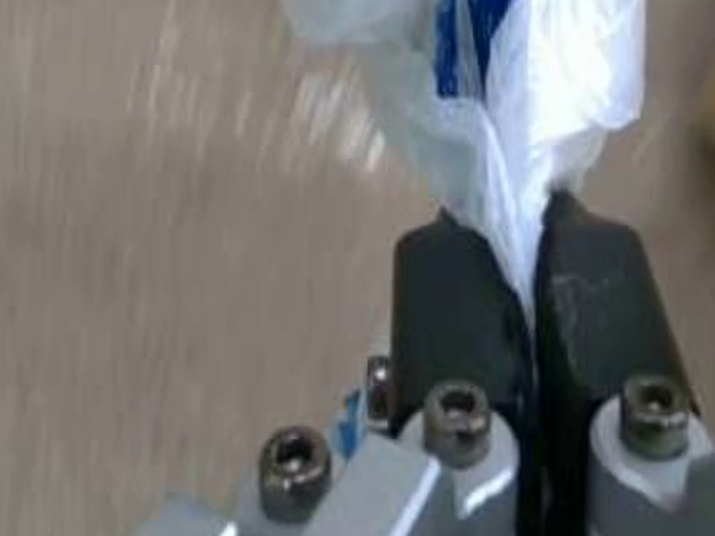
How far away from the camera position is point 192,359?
0.271m

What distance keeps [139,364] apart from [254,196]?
0.056 meters

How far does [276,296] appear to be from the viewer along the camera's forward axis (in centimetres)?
27.7

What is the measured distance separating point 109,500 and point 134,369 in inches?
1.21

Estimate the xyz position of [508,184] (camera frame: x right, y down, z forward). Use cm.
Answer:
(2.1, -0.9, 10.8)

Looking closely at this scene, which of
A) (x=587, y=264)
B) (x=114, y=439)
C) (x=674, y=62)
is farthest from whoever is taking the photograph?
(x=674, y=62)

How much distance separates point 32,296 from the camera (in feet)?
0.880

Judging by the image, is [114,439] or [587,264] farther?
[114,439]

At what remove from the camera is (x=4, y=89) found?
10.93 inches

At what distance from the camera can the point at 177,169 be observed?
280 mm

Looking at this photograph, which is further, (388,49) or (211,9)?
(211,9)

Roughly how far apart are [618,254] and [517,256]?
1.4 centimetres

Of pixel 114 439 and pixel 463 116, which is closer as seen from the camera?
pixel 463 116

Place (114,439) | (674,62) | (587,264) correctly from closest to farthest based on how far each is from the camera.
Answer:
(587,264) → (114,439) → (674,62)

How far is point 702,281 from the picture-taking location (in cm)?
29.6

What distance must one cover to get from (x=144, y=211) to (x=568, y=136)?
0.193 metres

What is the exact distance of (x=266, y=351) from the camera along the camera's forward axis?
0.899ft

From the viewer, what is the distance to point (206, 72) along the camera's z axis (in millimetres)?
287

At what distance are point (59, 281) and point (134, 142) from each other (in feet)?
0.136

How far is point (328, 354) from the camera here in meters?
0.276

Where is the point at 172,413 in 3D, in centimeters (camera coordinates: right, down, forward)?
(-5.8, 3.4, 26.7)

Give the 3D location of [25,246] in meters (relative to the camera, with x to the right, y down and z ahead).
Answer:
(-0.105, -0.006, 0.270)

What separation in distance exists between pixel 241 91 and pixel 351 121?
0.039 meters
